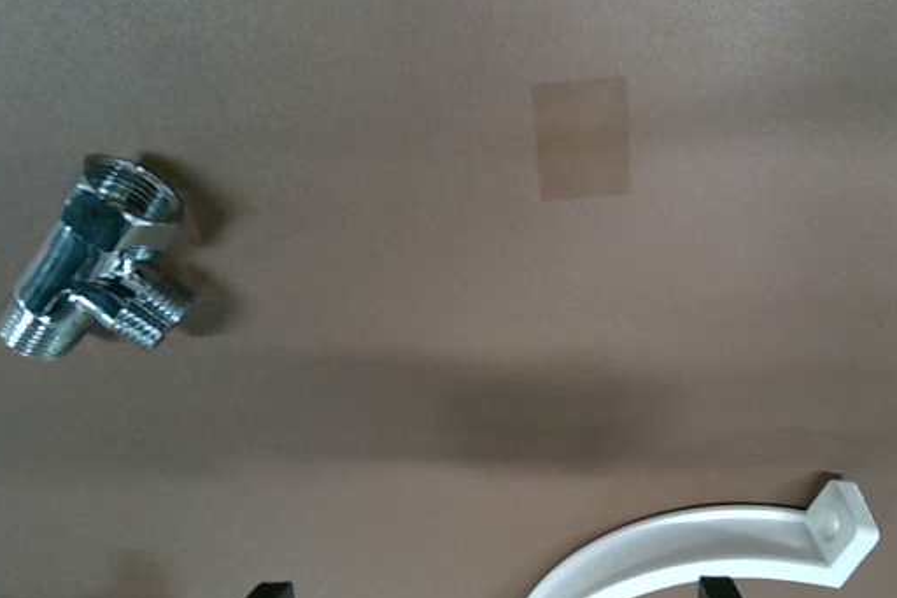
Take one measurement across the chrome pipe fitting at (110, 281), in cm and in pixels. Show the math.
Real size ≈ 4.9 cm
Edge pixels: (78, 341), (163, 184)
Apparent size = √((163 − 78)² + (341 − 184)²) = 179 px
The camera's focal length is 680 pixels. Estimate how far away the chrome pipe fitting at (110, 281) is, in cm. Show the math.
Distance from the camera = focal length × real size ÷ apparent size = 680 × 4.9 ÷ 179 = 18.6 cm
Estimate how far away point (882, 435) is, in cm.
21.4
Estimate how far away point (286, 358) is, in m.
0.20
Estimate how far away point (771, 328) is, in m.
0.20
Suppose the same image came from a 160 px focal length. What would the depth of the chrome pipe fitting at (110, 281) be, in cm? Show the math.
Distance from the camera = focal length × real size ÷ apparent size = 160 × 4.9 ÷ 179 = 4.4 cm
